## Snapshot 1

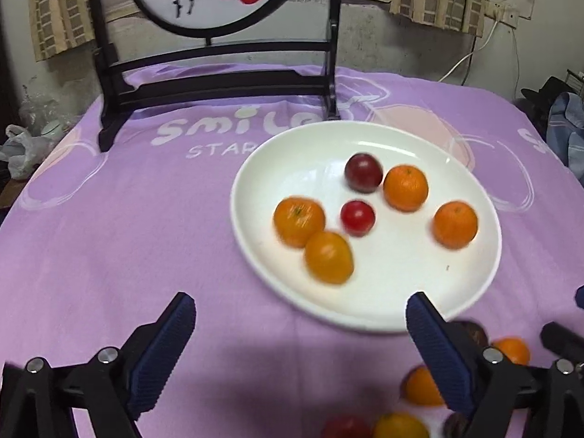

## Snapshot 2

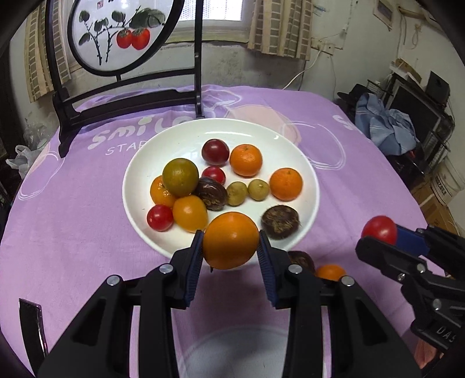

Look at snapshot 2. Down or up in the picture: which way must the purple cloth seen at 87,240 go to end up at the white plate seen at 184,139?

Up.

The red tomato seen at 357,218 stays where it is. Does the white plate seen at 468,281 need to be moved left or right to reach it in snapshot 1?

Left.

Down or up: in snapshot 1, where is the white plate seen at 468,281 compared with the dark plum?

Down.

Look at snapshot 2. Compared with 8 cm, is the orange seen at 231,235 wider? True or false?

False.

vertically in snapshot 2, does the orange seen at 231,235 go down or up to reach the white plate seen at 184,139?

Up.

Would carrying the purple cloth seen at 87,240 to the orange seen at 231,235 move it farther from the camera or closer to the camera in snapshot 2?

Closer.

